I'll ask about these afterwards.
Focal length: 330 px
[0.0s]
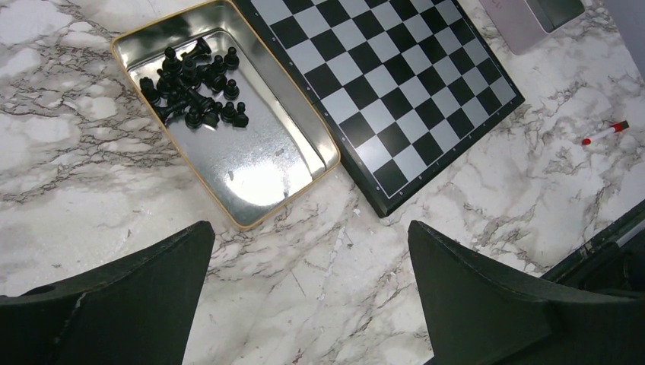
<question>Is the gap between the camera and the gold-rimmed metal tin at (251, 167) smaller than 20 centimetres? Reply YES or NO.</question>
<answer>NO</answer>
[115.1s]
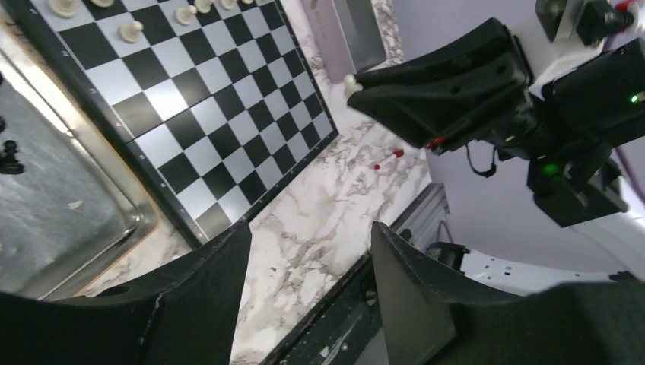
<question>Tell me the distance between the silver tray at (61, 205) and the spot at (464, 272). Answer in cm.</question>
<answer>The silver tray at (61, 205) and the spot at (464, 272) sit about 51.8 centimetres from each other.</answer>
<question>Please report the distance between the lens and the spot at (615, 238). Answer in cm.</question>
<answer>The distance from the camera to the spot at (615, 238) comes out to 33.2 centimetres.</answer>
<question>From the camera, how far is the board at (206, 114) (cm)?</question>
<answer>Relative to the camera, the board at (206, 114) sits at a depth of 34.9 centimetres.</answer>
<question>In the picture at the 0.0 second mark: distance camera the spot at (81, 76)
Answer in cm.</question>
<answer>The distance from the camera to the spot at (81, 76) is 29.6 centimetres.</answer>
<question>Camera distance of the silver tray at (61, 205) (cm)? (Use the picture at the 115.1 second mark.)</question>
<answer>Looking through the camera, the silver tray at (61, 205) is about 26.5 centimetres away.</answer>
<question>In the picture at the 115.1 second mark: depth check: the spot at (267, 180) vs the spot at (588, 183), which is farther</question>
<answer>Between the spot at (267, 180) and the spot at (588, 183), the object deeper in the scene is the spot at (267, 180).</answer>
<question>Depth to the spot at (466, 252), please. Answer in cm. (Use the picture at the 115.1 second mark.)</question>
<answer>The camera sees the spot at (466, 252) at a depth of 54.4 centimetres.</answer>
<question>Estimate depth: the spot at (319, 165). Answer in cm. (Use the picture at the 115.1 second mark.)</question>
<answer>Relative to the camera, the spot at (319, 165) sits at a depth of 50.9 centimetres.</answer>
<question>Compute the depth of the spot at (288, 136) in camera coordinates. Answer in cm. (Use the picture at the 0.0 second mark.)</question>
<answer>The spot at (288, 136) has a depth from the camera of 34.5 centimetres.</answer>
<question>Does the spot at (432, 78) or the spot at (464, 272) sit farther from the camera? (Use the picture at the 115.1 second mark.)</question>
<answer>Depth comparison of the spot at (432, 78) and the spot at (464, 272): the farther is the spot at (464, 272).</answer>
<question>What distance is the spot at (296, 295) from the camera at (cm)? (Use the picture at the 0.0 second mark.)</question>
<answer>The distance between the lens and the spot at (296, 295) is 31.9 centimetres.</answer>
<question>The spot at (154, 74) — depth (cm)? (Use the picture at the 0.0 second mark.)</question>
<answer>The picture puts the spot at (154, 74) at a depth of 31.1 centimetres.</answer>
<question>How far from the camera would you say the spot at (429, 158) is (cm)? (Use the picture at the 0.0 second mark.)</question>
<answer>The distance from the camera to the spot at (429, 158) comes out to 37.9 centimetres.</answer>
